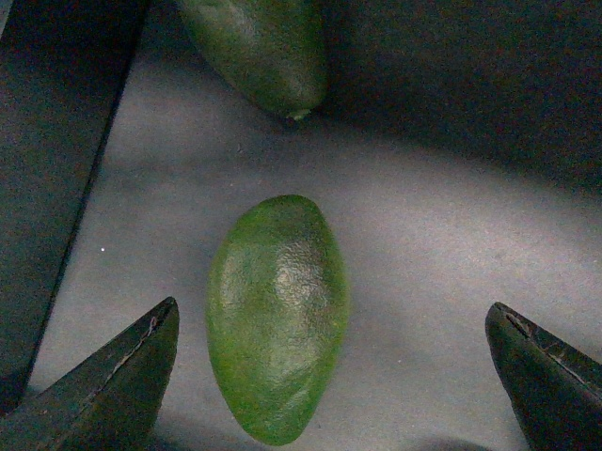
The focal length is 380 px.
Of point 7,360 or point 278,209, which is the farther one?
point 7,360

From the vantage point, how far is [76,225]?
19.7 centimetres

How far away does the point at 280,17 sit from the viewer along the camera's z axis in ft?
0.466

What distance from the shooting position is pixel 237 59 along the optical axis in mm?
148

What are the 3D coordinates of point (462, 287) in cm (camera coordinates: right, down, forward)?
(7.5, 2.7, 17.3)

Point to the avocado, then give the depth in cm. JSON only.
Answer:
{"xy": [277, 320], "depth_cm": 12.7}

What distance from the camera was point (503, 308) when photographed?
0.310ft

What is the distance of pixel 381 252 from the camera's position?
0.590 ft

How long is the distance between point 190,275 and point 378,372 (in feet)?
0.338

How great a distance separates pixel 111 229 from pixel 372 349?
0.477ft

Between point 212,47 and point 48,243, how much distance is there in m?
0.124

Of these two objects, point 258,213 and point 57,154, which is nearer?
point 258,213

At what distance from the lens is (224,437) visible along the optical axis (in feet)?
0.593

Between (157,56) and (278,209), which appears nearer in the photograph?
(278,209)

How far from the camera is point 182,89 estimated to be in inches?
7.68

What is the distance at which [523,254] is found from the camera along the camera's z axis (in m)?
0.171

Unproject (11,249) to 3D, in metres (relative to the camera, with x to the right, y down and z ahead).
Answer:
(-0.129, 0.009, 0.165)

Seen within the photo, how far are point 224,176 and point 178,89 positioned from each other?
53 mm
